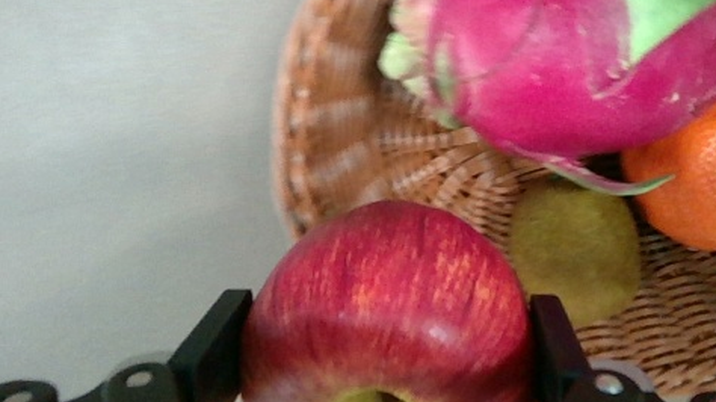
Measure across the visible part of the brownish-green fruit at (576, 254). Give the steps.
Physical size ≈ 5.9 cm
Edge pixels: (511, 233), (640, 276)
Size in the image = √((640 - 511)² + (276 - 233)²) = 136 px
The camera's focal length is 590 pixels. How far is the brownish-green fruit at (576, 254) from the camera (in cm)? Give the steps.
Distance from the camera = focal length · physical size / size in the image = 590 · 5.9 / 136 = 25.6 cm
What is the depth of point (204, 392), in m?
0.123
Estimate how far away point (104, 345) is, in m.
0.333
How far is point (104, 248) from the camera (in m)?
0.323
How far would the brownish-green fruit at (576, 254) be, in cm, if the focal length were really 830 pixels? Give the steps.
Distance from the camera = focal length · physical size / size in the image = 830 · 5.9 / 136 = 36.0 cm
